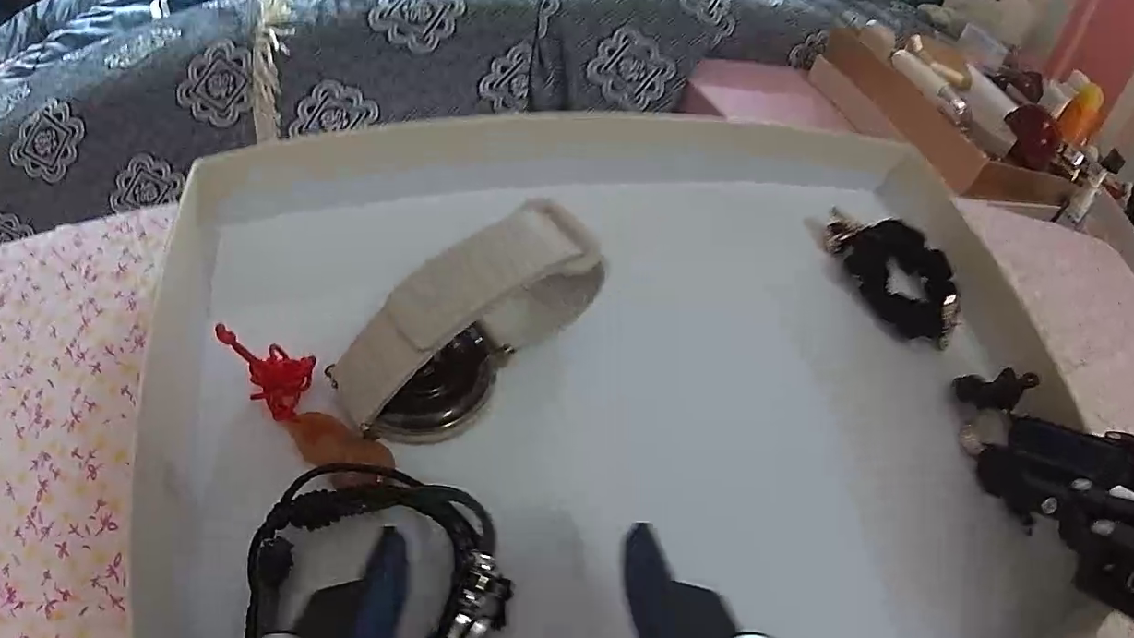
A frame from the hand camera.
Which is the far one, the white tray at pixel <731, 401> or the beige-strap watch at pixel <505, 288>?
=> The white tray
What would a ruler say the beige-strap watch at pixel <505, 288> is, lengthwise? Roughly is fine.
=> 8 cm
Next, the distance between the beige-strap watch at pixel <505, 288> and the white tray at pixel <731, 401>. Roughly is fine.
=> 8 cm
